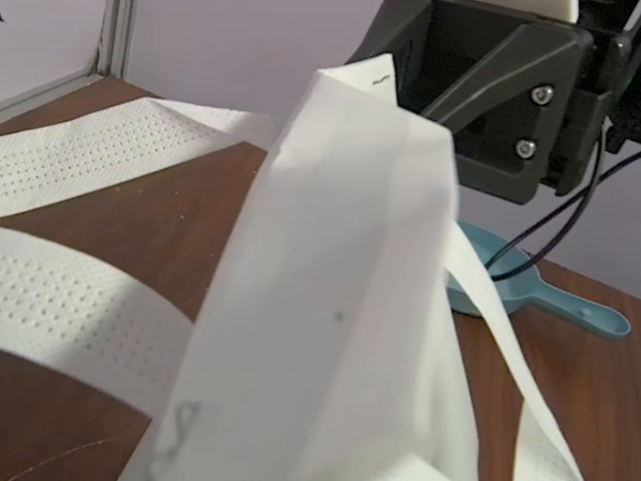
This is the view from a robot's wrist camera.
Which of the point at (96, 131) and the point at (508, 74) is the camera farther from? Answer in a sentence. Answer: The point at (508, 74) sits farther back.
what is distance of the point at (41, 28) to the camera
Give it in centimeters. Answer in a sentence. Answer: Its depth is about 67.3 centimetres.
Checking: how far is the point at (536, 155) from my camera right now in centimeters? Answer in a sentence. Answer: The camera is 25.0 centimetres from the point at (536, 155).
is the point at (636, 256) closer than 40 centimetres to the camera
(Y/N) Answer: N.
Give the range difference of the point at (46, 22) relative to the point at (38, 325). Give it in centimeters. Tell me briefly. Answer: Around 56.0 centimetres deeper.
